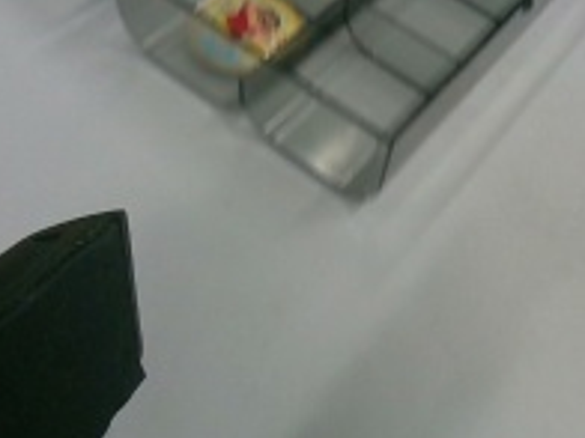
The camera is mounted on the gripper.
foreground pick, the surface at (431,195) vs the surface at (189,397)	the surface at (189,397)
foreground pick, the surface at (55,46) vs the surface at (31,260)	the surface at (31,260)
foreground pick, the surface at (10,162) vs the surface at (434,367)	the surface at (434,367)
